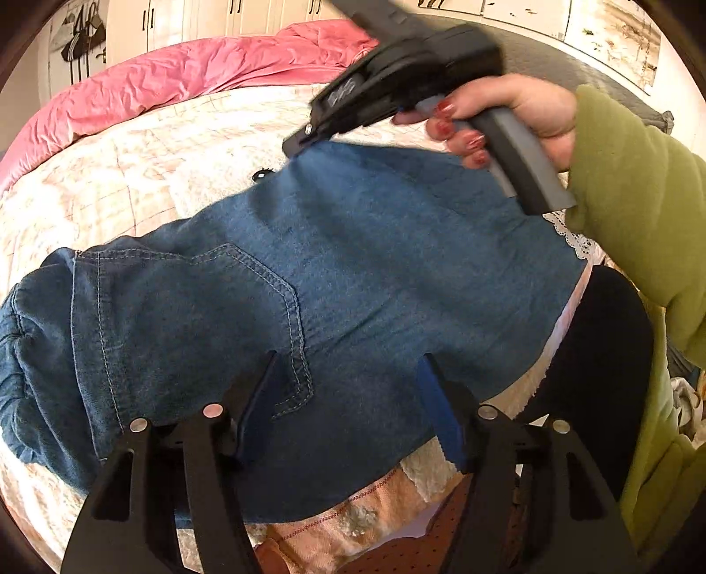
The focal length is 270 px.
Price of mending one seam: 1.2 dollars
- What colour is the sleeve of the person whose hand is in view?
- The sleeve is green.
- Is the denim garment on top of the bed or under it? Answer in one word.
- On
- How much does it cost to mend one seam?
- Mending one seam costs 1.2 dollars.
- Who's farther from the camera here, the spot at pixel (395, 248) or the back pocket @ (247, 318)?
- the spot at pixel (395, 248)
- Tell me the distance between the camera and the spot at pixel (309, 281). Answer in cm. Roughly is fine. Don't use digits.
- fourteen centimetres
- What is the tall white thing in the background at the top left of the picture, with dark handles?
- A cupboard with doors
